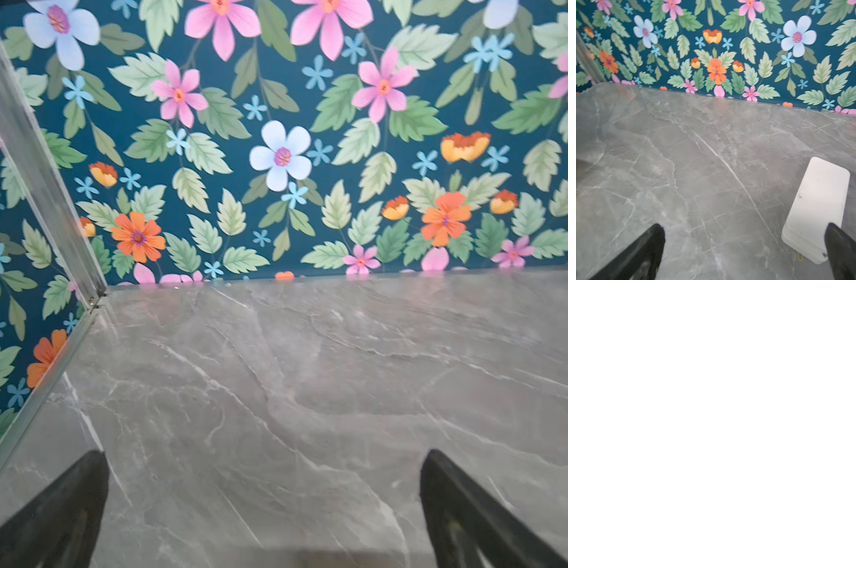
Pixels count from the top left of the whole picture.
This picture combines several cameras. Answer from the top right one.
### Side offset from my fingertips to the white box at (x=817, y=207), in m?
right 0.114 m

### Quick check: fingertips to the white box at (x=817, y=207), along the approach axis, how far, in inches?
4.2 in

